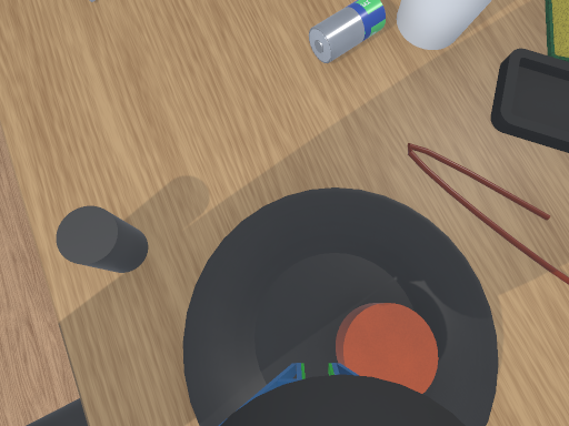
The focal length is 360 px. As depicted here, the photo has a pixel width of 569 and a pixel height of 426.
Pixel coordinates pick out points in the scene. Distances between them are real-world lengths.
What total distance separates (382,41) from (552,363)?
0.805 feet

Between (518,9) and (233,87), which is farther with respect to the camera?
(518,9)

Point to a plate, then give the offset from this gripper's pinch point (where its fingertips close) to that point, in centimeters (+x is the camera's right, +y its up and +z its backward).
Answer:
[313, 286], offset (0.5, 1.9, -7.2)

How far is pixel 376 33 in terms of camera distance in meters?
0.275

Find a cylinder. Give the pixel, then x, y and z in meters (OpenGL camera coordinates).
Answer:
(100,241), at (-0.090, -0.014, -0.178)

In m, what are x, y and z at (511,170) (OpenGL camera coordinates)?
(0.159, 0.030, -0.254)

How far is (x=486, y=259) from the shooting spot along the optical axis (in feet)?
0.778

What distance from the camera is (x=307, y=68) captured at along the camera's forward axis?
0.265m

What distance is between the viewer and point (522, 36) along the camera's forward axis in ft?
0.927

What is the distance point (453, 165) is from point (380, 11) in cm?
11.8

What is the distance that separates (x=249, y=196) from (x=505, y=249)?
17.2 centimetres

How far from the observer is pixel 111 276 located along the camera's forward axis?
8.71 inches

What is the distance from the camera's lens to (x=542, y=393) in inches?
8.62

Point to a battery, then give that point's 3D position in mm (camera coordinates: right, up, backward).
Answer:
[347,29], at (42, 124, -246)

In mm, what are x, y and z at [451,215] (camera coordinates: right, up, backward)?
(112, -2, -243)

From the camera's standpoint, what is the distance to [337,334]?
8.46 inches

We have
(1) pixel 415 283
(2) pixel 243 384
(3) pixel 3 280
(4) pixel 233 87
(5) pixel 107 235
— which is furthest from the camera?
(3) pixel 3 280

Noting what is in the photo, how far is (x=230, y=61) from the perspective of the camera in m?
0.262

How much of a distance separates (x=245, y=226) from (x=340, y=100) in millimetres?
118

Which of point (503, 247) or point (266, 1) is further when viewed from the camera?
point (266, 1)

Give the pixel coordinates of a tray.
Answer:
(532, 99)

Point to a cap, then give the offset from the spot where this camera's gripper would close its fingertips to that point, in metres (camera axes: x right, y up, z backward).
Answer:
(388,345), offset (0.043, -0.007, -0.044)
